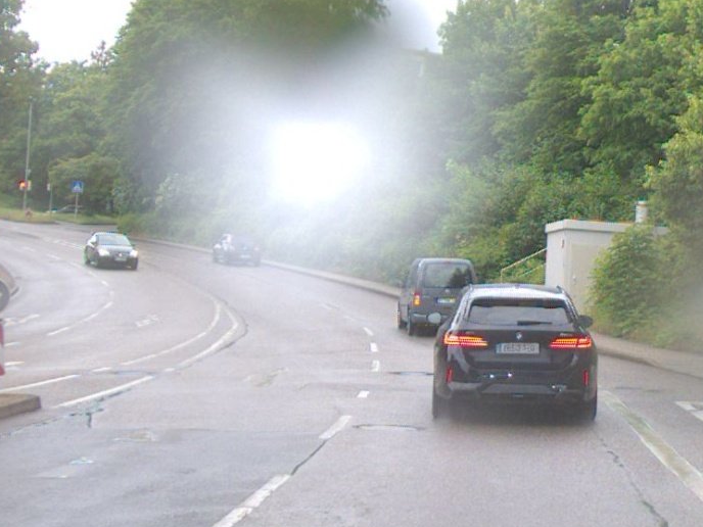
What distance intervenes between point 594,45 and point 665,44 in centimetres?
737

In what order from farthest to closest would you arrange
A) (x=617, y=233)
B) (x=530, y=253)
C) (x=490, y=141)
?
(x=490, y=141)
(x=530, y=253)
(x=617, y=233)

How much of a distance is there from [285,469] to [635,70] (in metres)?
44.8

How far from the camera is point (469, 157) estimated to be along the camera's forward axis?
240ft

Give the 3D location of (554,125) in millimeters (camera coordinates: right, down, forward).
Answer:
(7954, -5203, 64749)

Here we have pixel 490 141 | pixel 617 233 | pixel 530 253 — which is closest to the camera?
pixel 617 233

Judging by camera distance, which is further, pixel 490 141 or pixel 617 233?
pixel 490 141

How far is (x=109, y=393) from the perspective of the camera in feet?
75.1

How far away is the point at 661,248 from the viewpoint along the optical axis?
42798 mm

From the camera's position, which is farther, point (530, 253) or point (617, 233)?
point (530, 253)

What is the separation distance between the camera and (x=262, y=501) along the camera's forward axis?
11922 mm

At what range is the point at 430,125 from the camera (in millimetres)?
78479

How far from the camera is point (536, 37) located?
73293 mm

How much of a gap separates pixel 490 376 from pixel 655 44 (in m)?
40.6

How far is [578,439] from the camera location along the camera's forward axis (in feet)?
57.0

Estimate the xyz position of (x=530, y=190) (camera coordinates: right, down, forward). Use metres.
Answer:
(6.30, -2.45, 57.97)

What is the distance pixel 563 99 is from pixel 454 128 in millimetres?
12722

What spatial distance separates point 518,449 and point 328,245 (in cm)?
6380

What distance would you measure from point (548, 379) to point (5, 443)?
6.27 metres

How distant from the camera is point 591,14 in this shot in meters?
63.7

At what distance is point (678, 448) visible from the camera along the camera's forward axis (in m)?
16.6

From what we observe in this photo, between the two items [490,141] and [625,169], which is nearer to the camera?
[625,169]

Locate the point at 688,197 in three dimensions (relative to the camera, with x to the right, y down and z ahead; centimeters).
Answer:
(762, -144, 3695)
